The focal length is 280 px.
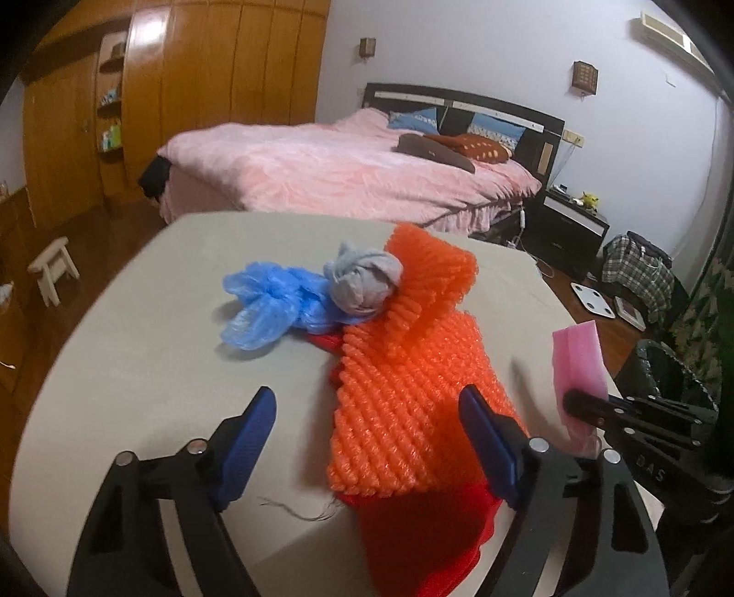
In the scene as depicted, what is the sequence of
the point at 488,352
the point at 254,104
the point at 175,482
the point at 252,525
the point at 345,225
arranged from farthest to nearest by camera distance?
the point at 254,104 > the point at 345,225 > the point at 488,352 > the point at 252,525 > the point at 175,482

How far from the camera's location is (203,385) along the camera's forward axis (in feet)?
0.545

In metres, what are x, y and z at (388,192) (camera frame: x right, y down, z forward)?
(0.052, -0.290, 0.634)

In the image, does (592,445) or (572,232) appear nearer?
(592,445)

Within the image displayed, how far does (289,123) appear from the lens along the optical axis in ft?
8.870

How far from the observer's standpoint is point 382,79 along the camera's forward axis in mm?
2097

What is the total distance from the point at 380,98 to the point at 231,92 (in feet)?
5.041

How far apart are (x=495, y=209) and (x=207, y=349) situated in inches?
53.29

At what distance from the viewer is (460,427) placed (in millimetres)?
117

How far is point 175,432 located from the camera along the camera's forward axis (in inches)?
5.34

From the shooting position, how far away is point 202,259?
0.923 ft

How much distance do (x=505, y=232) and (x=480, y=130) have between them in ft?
3.024

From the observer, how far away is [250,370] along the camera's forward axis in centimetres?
18.3

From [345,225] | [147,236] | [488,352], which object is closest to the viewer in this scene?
[488,352]

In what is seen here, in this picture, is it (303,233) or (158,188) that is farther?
(158,188)

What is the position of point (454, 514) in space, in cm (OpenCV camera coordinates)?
(4.0, 9.3, 10.1)

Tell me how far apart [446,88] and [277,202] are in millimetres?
2301

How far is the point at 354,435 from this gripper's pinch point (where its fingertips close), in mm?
25

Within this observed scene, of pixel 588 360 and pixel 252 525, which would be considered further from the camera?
pixel 588 360

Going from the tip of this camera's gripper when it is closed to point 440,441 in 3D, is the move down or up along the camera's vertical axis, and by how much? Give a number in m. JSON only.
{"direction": "down", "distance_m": 0.022}

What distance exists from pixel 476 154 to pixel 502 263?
1.341 meters

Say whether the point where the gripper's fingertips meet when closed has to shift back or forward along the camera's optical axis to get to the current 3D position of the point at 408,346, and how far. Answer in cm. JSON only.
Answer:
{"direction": "forward", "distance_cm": 2.1}

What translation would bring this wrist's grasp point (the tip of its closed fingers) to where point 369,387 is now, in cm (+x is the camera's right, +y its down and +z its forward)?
(0.1, 0.2, 0.5)

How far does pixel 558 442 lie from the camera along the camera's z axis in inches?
6.29

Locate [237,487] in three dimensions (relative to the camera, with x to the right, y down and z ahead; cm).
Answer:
(-3.9, 5.3, 6.7)

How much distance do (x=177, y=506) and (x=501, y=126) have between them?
92.15 inches

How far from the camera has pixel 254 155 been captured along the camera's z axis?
531 mm
